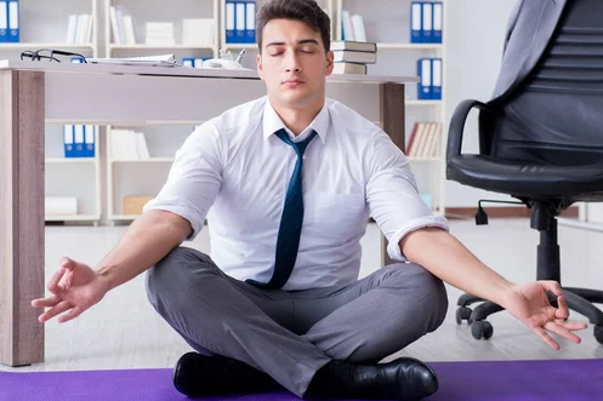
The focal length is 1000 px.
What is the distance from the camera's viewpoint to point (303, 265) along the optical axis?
7.43ft

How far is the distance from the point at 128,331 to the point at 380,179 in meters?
1.06

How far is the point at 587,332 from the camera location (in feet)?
9.39

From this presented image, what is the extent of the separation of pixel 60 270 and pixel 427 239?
2.52 feet

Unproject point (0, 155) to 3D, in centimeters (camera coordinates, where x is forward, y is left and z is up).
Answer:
(243, 73, 11)

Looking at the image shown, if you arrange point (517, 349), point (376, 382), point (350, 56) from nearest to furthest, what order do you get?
point (376, 382) < point (517, 349) < point (350, 56)

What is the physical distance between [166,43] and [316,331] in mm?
4652

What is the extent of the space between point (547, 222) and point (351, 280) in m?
0.89

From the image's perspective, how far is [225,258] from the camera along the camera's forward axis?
231 centimetres

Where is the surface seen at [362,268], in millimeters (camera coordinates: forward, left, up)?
(4340, -262, -293)

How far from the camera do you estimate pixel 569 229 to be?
20.2 feet

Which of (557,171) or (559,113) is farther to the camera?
(559,113)

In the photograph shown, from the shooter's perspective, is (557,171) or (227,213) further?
(557,171)

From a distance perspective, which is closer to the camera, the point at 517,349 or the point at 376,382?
the point at 376,382

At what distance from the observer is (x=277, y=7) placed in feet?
7.27

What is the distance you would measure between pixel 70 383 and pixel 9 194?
502 millimetres

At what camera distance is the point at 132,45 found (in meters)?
6.36

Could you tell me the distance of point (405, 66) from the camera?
690 centimetres

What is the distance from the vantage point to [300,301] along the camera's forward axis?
222 centimetres

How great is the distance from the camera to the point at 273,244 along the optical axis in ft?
7.41

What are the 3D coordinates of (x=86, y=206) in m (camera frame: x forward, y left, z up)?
(6.70, 1.44, -0.04)

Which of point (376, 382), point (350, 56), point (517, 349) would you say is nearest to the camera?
point (376, 382)

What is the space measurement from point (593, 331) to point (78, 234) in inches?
150
